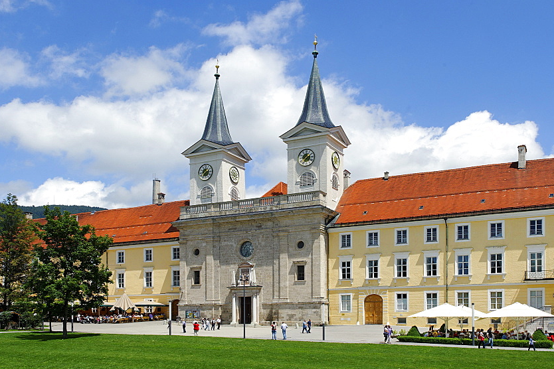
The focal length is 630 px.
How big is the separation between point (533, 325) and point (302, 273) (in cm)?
2124

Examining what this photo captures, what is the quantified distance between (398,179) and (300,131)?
1067 centimetres

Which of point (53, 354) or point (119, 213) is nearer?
point (53, 354)

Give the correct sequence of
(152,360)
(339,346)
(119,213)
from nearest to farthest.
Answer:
1. (152,360)
2. (339,346)
3. (119,213)

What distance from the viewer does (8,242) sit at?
58438 mm

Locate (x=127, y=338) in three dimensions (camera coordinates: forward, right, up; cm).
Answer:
(4385, -1031, -1069)

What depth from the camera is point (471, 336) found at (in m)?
37.4

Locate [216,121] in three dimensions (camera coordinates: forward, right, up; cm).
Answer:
(6793, -654, 676)

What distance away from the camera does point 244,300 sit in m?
53.8

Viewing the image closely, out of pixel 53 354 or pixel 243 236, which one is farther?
pixel 243 236

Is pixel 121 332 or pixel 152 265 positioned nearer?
pixel 121 332

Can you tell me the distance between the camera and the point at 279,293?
57.6 m

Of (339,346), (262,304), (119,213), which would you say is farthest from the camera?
(119,213)

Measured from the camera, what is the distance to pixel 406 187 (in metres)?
58.9

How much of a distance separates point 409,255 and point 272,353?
23.7 metres

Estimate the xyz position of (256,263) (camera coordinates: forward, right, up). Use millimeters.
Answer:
(59159, -1958, -7390)

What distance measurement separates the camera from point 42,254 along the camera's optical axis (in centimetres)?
4847

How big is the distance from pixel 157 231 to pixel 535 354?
45.7 metres

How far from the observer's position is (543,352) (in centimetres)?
3221

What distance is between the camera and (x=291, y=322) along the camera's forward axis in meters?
56.6

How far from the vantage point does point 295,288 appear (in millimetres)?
57129

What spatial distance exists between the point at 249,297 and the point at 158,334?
44.9ft

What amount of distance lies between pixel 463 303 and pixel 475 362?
2287 centimetres
